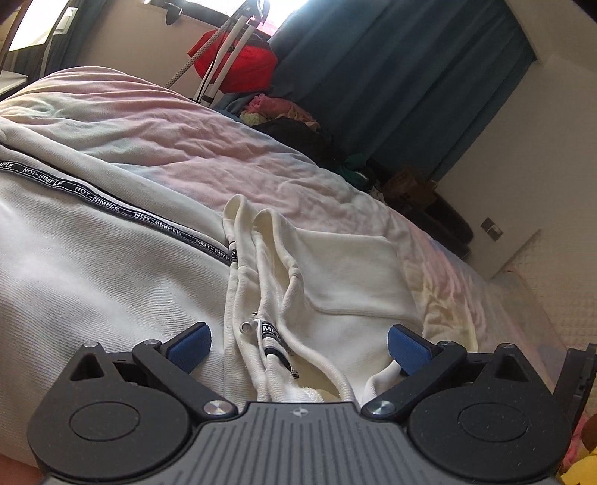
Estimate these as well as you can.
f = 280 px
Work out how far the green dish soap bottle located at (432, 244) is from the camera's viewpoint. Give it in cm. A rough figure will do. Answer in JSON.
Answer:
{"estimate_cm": null}
What's the front-to-back distance from pixel (412, 351) to pixel (151, 112), relative to the camera? Give it in cm. A rough figure will do. Answer in JSON.
Answer:
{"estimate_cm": 23}
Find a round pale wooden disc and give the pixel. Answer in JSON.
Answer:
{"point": null}
Could you estimate how far pixel (215, 325) is from the camera? Give it in cm. A rough figure will do. Answer in JSON.
Answer:
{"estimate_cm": 18}
